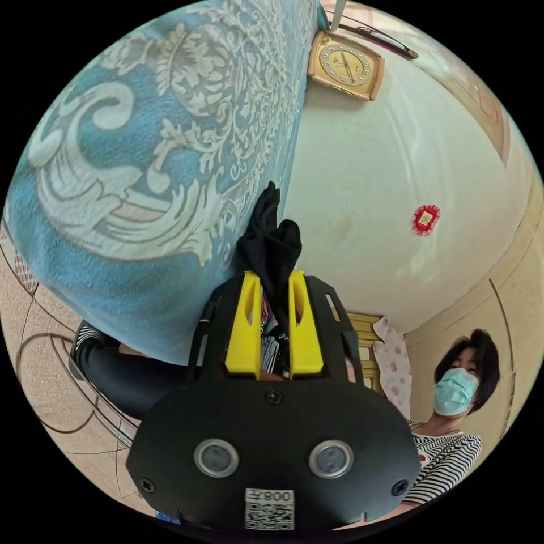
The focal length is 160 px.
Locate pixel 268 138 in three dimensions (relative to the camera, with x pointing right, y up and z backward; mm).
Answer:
(-13, 379, -342)

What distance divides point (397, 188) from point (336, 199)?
2.023 feet

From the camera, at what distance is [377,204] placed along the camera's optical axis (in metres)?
1.25

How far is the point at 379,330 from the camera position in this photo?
250.8 centimetres

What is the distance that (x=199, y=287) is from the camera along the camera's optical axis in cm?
16.7

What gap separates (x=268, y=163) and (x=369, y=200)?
4.225 feet

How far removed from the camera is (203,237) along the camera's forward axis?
0.16 m

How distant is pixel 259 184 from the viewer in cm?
39.0

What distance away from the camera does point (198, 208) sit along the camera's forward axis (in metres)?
0.14

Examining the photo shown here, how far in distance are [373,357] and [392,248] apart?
1896mm

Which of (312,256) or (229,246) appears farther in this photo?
(312,256)

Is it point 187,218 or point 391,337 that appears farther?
point 391,337

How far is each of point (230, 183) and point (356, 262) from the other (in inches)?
79.13

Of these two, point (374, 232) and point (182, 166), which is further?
point (374, 232)

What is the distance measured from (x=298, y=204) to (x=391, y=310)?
8.845 feet

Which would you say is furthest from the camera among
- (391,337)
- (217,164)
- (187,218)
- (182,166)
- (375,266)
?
(391,337)

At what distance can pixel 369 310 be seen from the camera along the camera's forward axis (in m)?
2.67

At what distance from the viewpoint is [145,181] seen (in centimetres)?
6.3

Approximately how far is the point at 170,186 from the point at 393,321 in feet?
13.40

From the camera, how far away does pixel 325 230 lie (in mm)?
1618

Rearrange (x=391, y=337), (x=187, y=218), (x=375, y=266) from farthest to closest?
(x=391, y=337)
(x=375, y=266)
(x=187, y=218)

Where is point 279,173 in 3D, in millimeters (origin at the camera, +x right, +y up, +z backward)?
(30, 511, -694)

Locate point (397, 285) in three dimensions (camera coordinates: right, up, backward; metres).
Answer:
(1.933, -0.143, -2.047)
